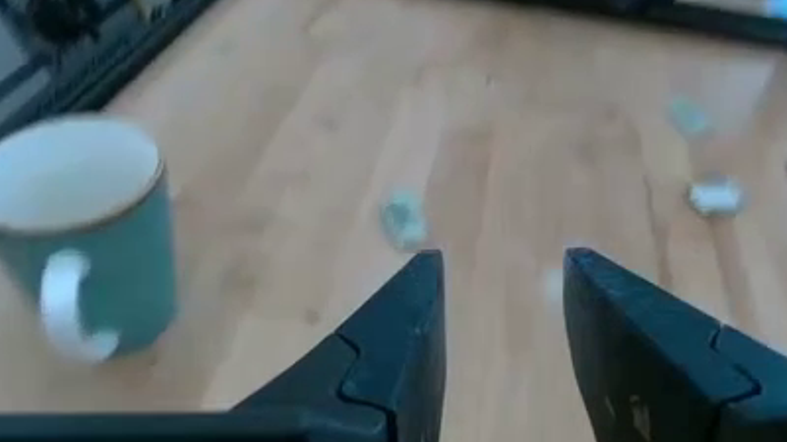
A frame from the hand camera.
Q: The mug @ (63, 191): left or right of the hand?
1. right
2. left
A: 2
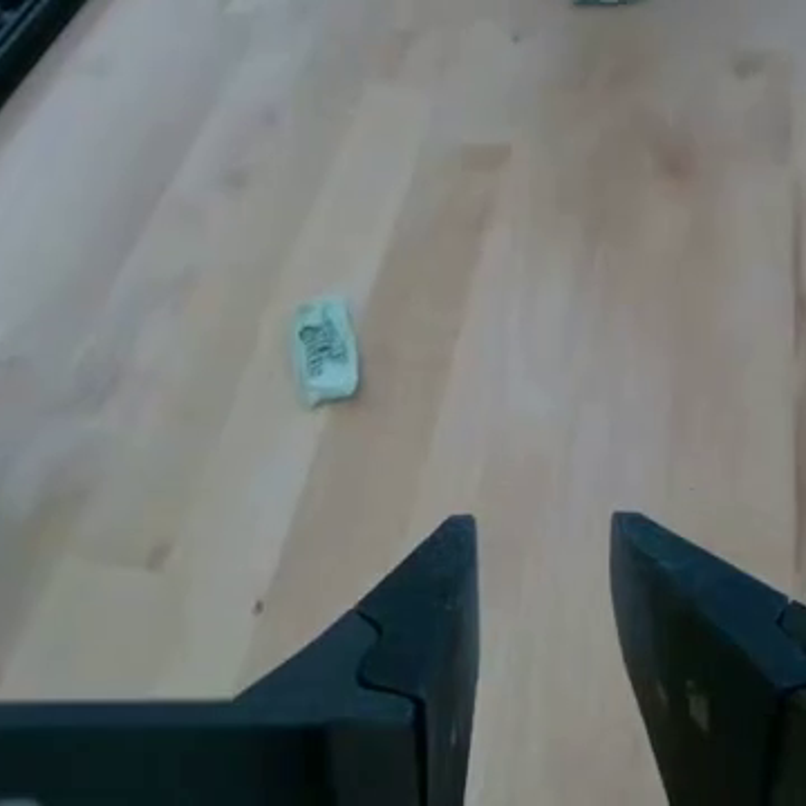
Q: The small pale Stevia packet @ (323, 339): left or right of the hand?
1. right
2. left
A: 2
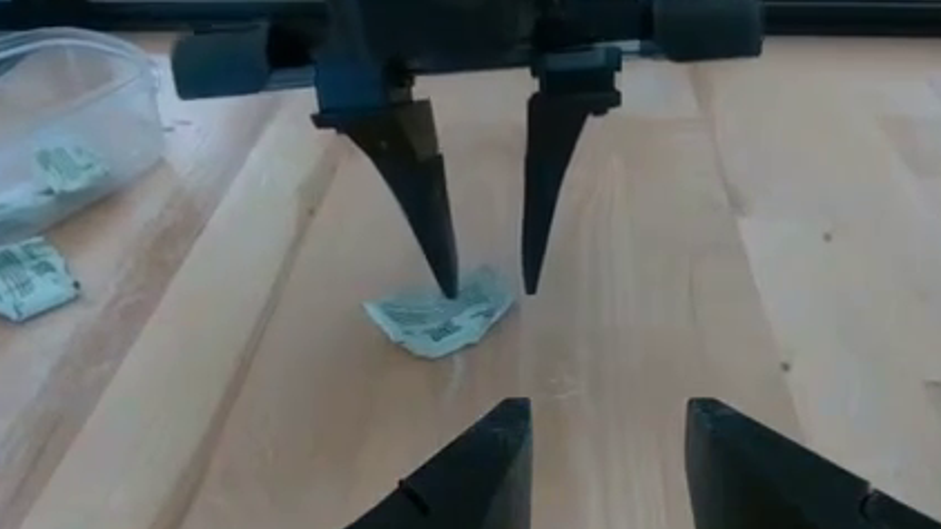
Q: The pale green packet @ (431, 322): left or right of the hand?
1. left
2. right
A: 1
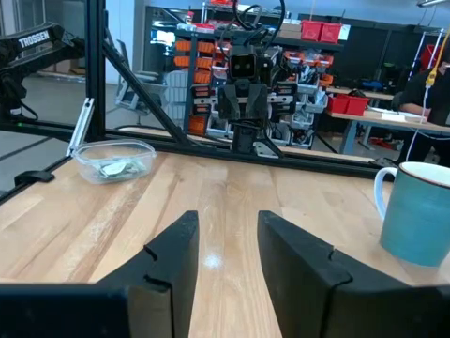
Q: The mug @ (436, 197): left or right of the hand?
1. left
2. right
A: 2
